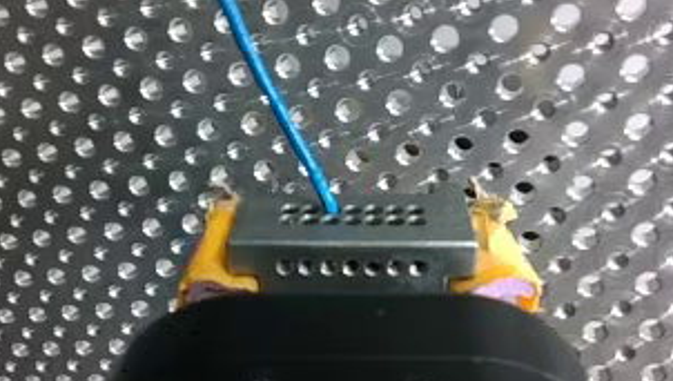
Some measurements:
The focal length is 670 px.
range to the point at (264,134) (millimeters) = 268
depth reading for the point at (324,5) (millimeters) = 242
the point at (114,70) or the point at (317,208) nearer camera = point at (317,208)
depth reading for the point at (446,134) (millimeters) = 246
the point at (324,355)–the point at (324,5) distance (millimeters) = 185
